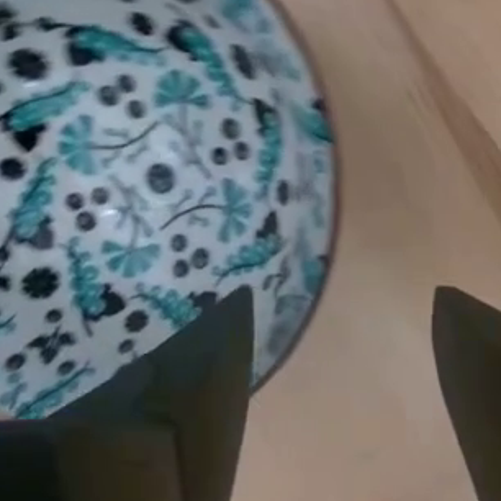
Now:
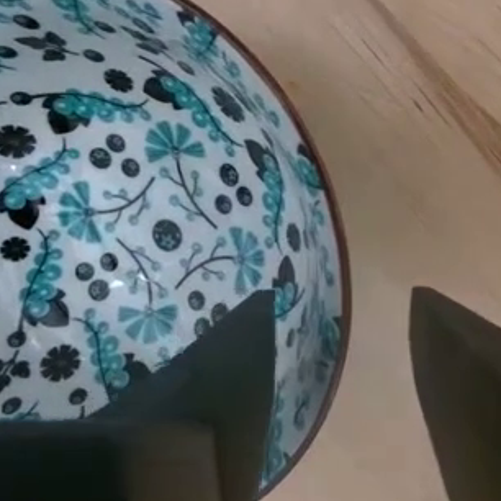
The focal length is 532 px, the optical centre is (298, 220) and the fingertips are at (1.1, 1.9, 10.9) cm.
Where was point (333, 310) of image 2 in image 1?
[318, 250]
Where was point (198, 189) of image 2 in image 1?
[198, 138]
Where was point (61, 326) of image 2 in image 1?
[45, 249]
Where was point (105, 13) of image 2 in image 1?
out of view
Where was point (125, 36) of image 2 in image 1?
out of view
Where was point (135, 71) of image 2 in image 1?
[160, 17]
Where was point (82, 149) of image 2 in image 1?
[93, 84]
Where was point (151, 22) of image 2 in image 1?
out of view
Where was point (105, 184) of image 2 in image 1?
[109, 121]
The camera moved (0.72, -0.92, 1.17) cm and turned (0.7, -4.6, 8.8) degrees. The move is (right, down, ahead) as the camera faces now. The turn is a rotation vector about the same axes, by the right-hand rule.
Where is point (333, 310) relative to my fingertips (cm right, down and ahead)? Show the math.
Match in image 1: (318, 250)
Lens distortion: small
Without the rotation = (318, 250) rotated by (-0.7, 4.6, -8.8) degrees = (366, 250)
Parallax in y = 250 - 310 = -60 px
Pixels from centre = 250 - 220 = 30 px
Depth = (focal length * move down - pixels from centre * move ahead) / parallax = (532 * (-0.92) - 30 * 1.17) / (-60) = (-489.44 - 35.1) / (-60) = -524.54 / (-60) = 8.7 cm
Right of the camera = (x - centre x) * depth / focal length = (333 - 298) * 8.7 / 532 = 0.6 cm
Down from the camera = (y - centre y) * depth / focal length = (310 - 220) * 8.7 / 532 = 1.5 cm
From the fingertips = (right, down, depth) - fingertips = (0.6, 1.5, 8.7) - (1.1, 1.9, 10.9) = (-0.5, -0.4, -2.2) cm
Would closing now pinch that exact spot? maybe
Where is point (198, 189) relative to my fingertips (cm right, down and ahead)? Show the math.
Match in image 1: (198, 138)
Lens distortion: small
Without the rotation = (198, 138) rotated by (-0.7, 4.6, -8.8) degrees = (231, 158)
Parallax in x = 231 - 198 = 33 px
Pixels from centre = 231 - 298 = -67 px
Depth = (focal length * move right - pixels from centre * move ahead) / parallax = (532 * 0.72 - (-67) * 1.17) / 33 = (383.04 - (-78.39)) / 33 = 461.43 / 33 = 14.0 cm
Right of the camera = (x - centre x) * depth / focal length = (198 - 298) * 14.0 / 532 = -2.6 cm
Down from the camera = (y - centre y) * depth / focal length = (189 - 220) * 14.0 / 532 = -0.8 cm
From the fingertips = (right, down, depth) - fingertips = (-2.6, -0.8, 14.0) - (1.1, 1.9, 10.9) = (-3.7, -2.7, 3.1) cm
Would closing now pinch that exact spot? no
